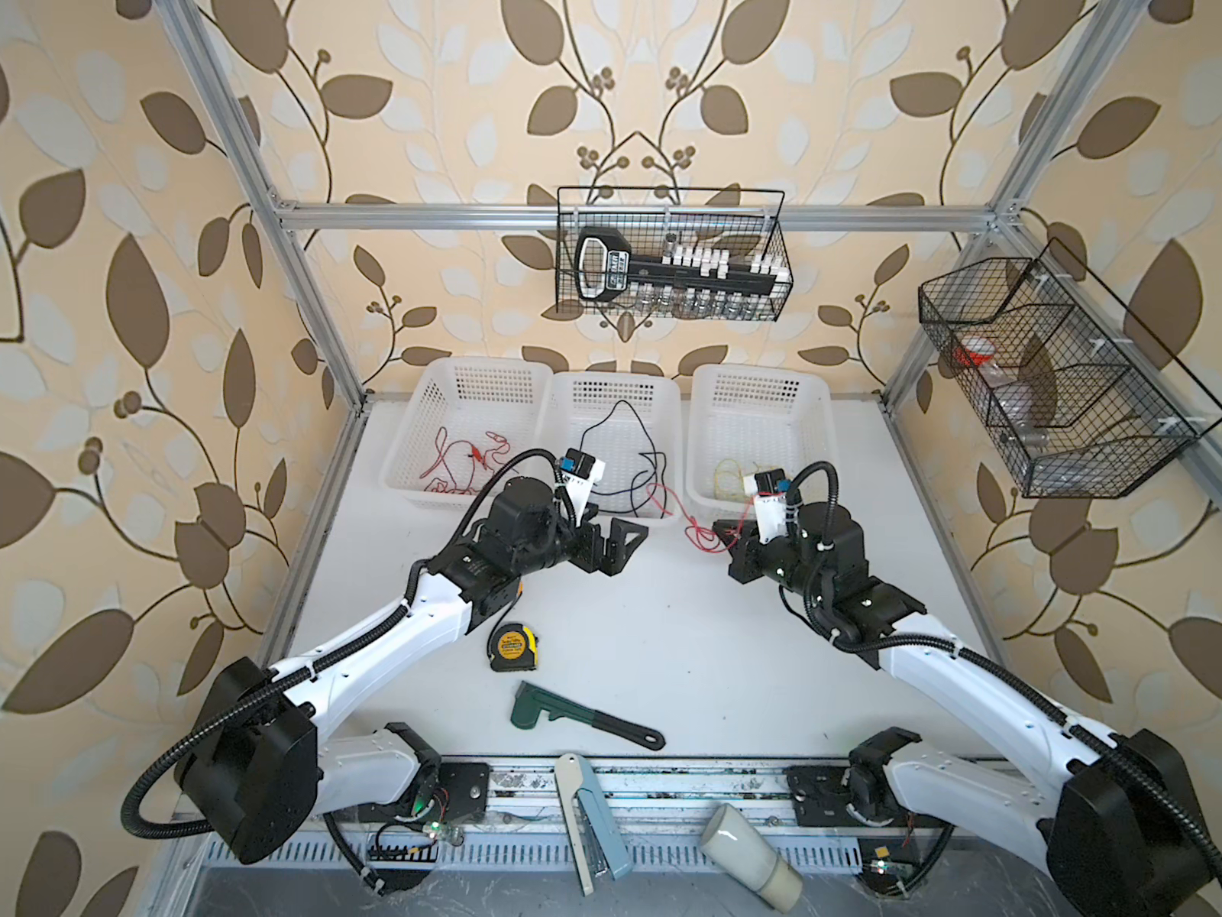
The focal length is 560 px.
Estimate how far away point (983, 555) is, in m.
0.983
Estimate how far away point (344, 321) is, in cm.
112.2
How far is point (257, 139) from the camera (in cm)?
86.2
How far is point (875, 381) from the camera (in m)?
1.230
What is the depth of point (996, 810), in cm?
51.4
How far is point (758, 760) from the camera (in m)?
0.781
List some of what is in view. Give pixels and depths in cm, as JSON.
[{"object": "red item in wire basket", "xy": [974, 352], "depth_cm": 81.8}, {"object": "green black pipe wrench", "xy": [533, 702], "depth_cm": 81.8}, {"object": "yellow black tape measure", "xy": [515, 647], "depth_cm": 85.2}, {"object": "black socket set holder", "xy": [606, 265], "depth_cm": 85.3}, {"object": "beige cylindrical roll", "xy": [726, 838], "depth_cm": 67.1}]
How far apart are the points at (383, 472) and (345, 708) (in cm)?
57.7
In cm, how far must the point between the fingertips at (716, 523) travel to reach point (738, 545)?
10.7
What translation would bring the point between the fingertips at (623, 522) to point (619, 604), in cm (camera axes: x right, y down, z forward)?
0.2, 15.5, 15.1
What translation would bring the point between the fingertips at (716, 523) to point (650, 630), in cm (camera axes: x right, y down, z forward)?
-8.7, 18.4, 9.0
